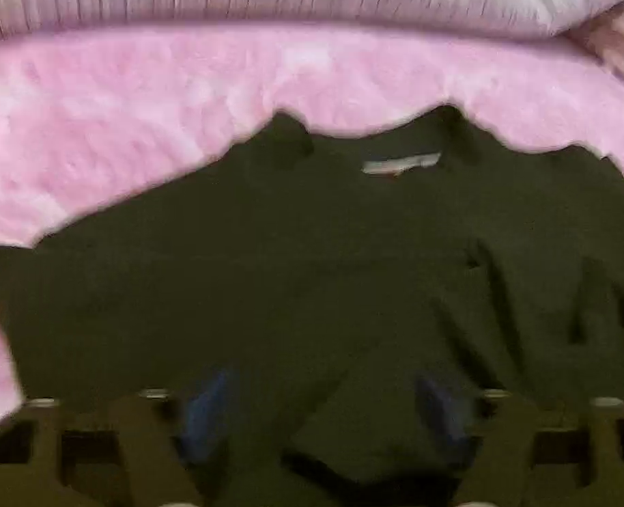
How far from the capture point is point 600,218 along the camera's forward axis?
356 millimetres

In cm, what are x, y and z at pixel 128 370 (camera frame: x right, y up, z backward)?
(-7.0, -4.5, -18.3)

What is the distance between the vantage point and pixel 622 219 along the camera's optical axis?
0.356m

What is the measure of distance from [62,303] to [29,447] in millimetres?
121

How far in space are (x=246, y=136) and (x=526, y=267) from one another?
0.185 m

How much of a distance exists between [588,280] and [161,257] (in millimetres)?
246

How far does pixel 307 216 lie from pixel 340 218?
19mm

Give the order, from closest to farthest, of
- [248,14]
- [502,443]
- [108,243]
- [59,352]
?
1. [502,443]
2. [59,352]
3. [108,243]
4. [248,14]

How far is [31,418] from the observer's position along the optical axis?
84 millimetres

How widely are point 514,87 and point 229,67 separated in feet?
1.075

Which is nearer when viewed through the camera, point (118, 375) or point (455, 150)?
point (118, 375)

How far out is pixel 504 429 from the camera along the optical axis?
8.3 centimetres

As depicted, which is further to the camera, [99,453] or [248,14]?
[248,14]

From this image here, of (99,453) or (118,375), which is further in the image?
(118,375)

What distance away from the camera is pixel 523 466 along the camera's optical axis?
0.070m

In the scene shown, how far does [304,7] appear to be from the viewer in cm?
48.9

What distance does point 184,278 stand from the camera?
8.57 inches

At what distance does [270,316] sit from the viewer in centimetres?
21.6

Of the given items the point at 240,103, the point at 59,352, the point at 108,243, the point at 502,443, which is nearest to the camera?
the point at 502,443

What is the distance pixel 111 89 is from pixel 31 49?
0.102m

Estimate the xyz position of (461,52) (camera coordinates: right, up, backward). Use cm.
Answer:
(18.0, 24.3, -56.4)

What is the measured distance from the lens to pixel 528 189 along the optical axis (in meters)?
0.357

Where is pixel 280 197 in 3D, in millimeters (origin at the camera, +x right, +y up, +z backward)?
(-17, 31, -276)
